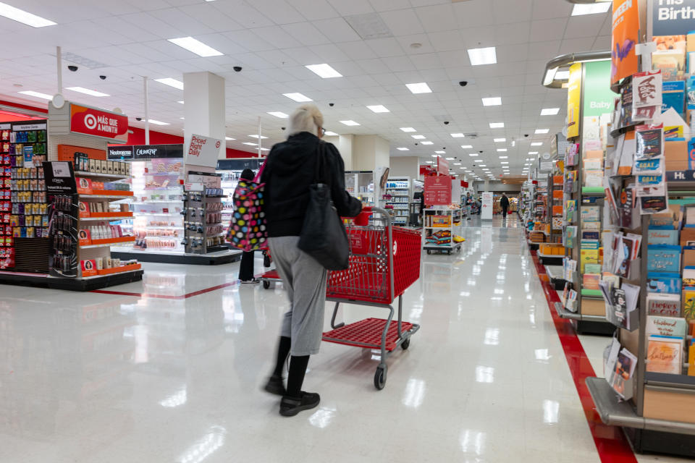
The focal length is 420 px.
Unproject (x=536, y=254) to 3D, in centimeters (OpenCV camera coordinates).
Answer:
(450, 54, 1005)

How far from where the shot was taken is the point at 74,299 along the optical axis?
5.22m

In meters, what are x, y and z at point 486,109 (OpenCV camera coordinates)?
(4.14, -3.64, 12.64)

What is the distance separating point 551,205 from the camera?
9016 millimetres

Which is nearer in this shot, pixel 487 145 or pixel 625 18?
pixel 625 18

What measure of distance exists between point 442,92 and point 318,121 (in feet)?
30.7

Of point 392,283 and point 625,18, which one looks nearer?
point 625,18

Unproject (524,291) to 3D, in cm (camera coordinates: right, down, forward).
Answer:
(242, 82, 579)

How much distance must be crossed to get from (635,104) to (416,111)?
11644 mm

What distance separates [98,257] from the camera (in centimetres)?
609

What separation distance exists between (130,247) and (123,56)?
392 centimetres

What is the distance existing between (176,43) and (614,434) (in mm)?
8541

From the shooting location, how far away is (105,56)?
8.57 meters

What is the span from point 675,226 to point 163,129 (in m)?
18.2

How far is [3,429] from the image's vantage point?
216 cm

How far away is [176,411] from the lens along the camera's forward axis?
2.35 metres

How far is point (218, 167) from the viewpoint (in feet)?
32.8

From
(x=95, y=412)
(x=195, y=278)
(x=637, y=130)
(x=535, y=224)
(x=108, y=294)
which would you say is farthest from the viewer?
(x=535, y=224)

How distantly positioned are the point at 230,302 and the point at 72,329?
5.22 feet

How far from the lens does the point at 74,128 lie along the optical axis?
18.9 feet

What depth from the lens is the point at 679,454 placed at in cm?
194

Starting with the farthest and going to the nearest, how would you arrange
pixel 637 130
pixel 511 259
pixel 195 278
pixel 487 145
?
pixel 487 145 → pixel 511 259 → pixel 195 278 → pixel 637 130

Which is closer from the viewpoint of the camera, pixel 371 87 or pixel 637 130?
pixel 637 130
